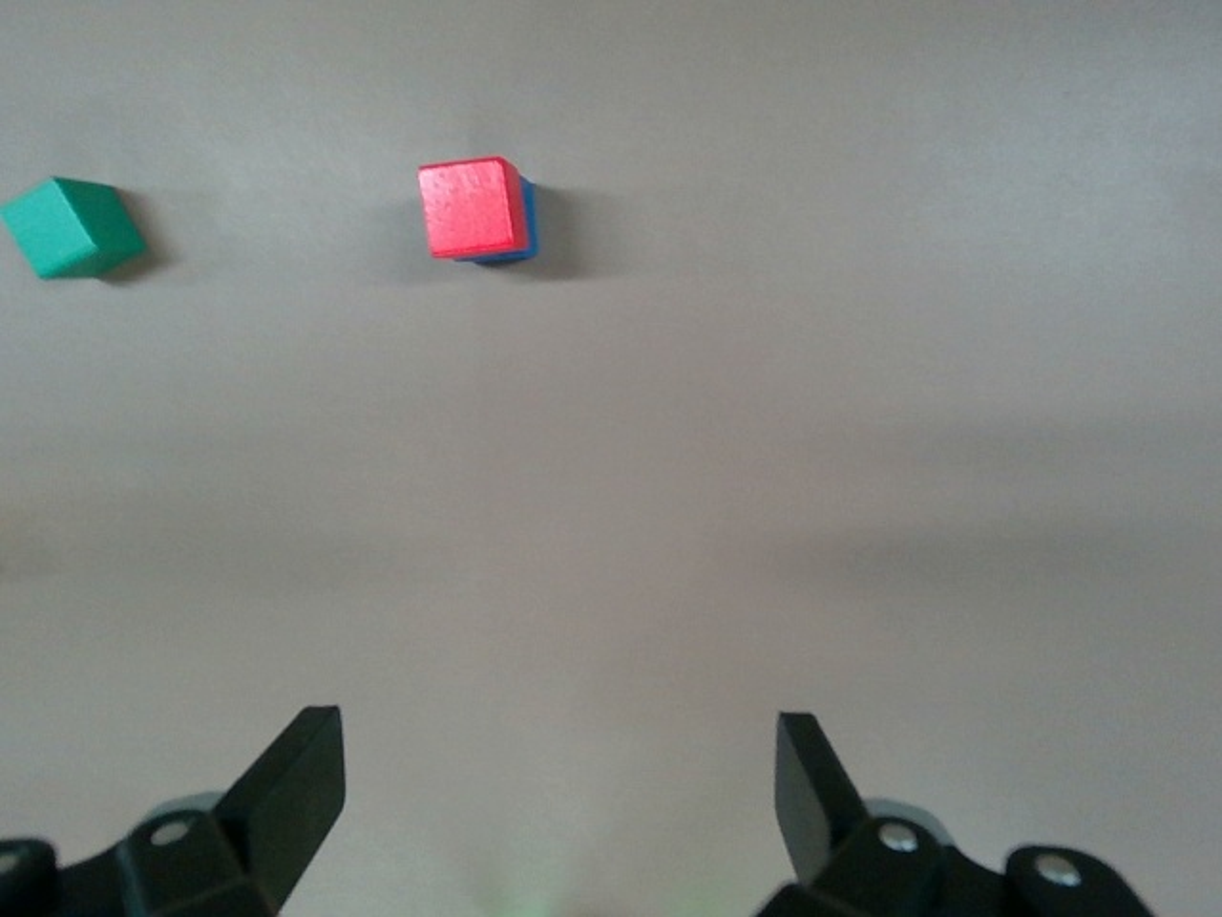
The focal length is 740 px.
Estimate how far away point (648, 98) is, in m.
0.482
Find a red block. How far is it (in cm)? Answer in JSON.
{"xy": [472, 195], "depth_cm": 41.4}
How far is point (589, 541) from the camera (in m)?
0.560
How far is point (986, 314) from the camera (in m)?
0.503
